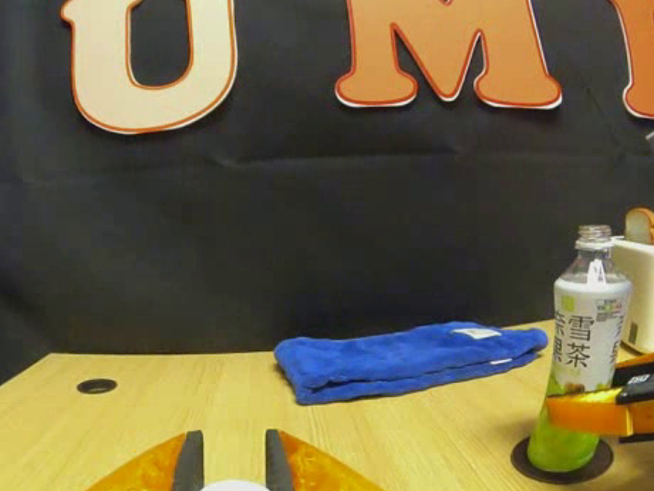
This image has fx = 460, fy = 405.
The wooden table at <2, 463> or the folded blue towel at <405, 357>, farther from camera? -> The folded blue towel, I'd say.
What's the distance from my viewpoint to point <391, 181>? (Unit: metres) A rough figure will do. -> It's about 0.68 m away.
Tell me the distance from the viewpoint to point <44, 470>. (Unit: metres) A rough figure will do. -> I'd say 0.32 m.
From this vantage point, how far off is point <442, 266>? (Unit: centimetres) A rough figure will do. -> I'd estimate 70 cm.
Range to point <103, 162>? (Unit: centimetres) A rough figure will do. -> Maybe 65 cm.
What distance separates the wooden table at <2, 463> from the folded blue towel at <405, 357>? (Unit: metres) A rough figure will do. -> Approximately 0.51 m.
